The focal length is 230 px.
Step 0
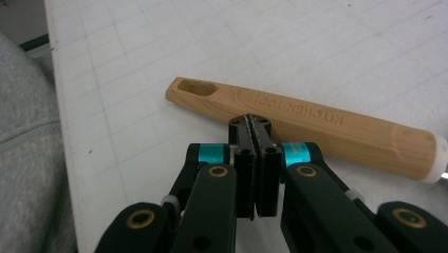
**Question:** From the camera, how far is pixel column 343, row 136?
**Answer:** 0.097 meters

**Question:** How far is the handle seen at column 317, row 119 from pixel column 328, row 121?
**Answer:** 0.006 meters

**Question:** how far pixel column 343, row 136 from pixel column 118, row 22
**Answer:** 0.179 meters

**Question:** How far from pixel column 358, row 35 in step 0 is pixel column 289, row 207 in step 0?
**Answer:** 0.119 meters

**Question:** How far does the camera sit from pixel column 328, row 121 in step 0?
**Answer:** 0.093 meters

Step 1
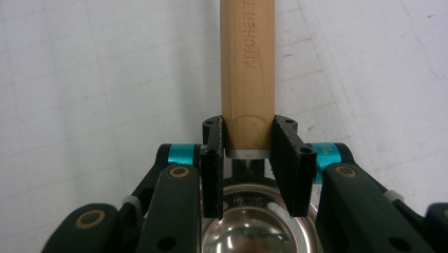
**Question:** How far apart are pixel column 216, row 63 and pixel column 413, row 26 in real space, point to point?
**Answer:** 0.114 meters

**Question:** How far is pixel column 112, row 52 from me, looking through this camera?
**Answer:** 0.128 meters

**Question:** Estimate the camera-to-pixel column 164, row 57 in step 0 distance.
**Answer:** 0.153 meters

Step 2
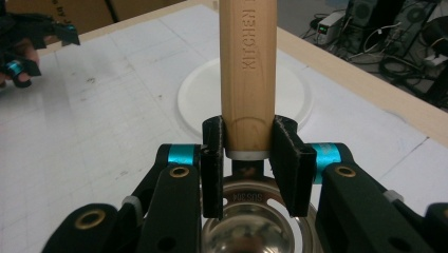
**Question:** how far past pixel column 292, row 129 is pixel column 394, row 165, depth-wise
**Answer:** 0.171 meters

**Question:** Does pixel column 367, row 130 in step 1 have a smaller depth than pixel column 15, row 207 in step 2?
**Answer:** yes

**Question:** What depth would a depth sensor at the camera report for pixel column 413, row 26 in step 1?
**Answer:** 0.130 meters

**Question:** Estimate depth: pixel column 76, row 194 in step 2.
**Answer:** 0.274 meters

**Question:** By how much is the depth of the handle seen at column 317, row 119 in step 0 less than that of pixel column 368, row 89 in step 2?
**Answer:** 0.281 meters

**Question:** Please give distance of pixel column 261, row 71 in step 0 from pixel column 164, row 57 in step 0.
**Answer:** 0.066 meters

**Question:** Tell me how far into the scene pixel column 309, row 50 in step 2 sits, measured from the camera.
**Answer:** 0.455 meters

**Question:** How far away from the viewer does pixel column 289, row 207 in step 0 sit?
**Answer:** 0.070 meters

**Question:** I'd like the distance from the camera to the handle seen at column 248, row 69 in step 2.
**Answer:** 0.097 meters

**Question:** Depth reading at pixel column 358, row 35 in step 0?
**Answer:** 0.135 meters

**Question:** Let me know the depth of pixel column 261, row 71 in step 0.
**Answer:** 0.133 meters

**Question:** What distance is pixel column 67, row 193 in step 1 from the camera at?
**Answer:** 0.116 meters

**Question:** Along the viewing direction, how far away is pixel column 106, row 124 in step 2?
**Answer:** 0.347 meters

